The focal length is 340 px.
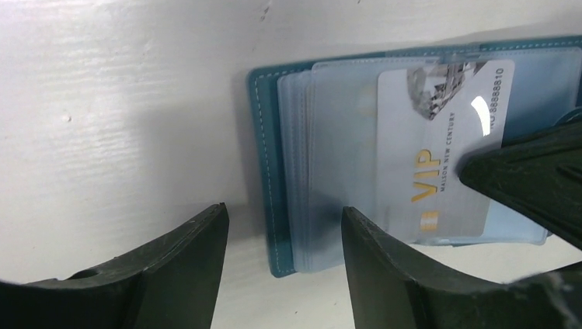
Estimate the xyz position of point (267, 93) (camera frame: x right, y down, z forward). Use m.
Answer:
(-0.009, -0.028, 0.134)

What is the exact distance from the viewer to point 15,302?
0.041 m

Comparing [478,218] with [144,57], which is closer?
[144,57]

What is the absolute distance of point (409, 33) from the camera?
0.458ft

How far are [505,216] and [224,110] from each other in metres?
0.146

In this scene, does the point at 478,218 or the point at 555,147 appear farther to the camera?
the point at 478,218

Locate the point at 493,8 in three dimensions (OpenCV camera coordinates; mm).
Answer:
(87, -67, 144)

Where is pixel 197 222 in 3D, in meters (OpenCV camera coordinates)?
(-0.032, 0.020, 0.116)

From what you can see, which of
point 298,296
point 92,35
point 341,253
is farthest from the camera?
point 298,296

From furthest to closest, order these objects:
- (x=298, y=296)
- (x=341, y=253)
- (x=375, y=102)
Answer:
(x=298, y=296) > (x=341, y=253) > (x=375, y=102)

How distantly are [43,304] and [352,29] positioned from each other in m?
0.127

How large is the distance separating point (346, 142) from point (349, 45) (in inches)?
1.52

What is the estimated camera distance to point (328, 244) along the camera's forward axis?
0.161 m

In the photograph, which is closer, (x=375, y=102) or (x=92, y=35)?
(x=92, y=35)

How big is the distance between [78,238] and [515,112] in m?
0.198

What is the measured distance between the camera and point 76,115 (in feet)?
0.397

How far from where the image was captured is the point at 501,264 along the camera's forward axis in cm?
22.3

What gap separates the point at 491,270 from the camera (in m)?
0.222

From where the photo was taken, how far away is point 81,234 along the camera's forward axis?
140mm

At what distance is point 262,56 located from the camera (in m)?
0.129

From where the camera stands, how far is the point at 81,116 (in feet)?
0.399

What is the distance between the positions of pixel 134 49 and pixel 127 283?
0.279 ft

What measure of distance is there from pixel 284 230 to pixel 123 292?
101 mm
